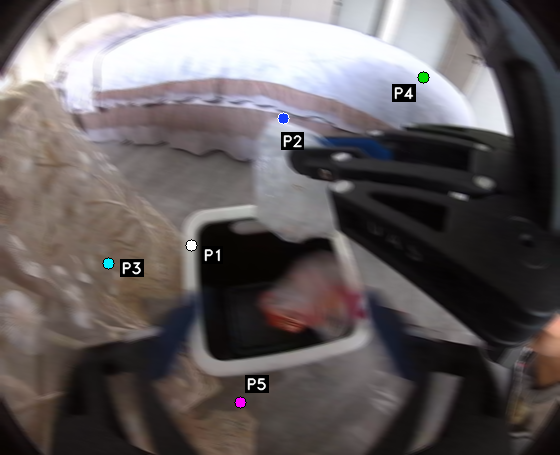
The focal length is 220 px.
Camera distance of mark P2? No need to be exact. From where the picture was taken, mark P2 is about 546 mm away.
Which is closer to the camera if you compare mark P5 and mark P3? In this photo, of mark P5 and mark P3, the one closer to the camera is mark P3.
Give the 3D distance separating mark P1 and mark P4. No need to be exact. Mark P1 and mark P4 are 608 mm apart.
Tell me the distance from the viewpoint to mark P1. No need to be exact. Along the camera's viewing axis, mark P1 is 250 mm out.
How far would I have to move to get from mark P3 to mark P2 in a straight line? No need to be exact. The segment joining mark P3 and mark P2 has a length of 558 mm.
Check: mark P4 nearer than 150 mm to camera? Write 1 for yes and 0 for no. 0
